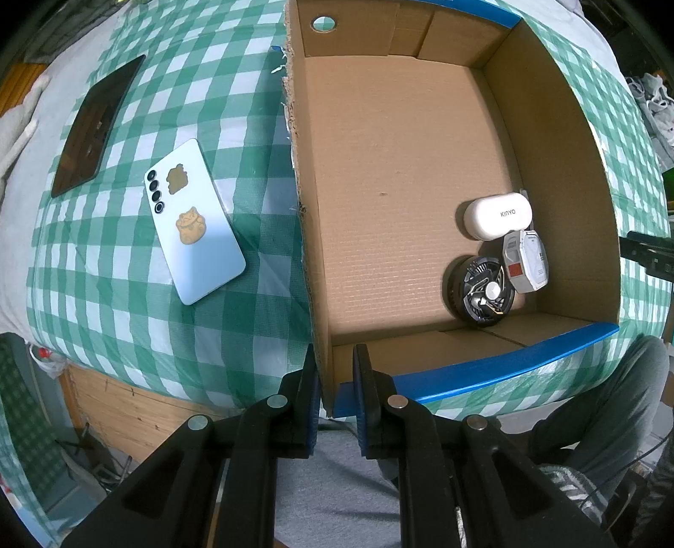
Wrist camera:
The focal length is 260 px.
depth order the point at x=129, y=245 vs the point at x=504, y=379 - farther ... The point at x=129, y=245
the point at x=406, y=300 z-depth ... 211 millimetres
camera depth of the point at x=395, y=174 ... 213 millimetres
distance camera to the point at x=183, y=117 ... 218 millimetres
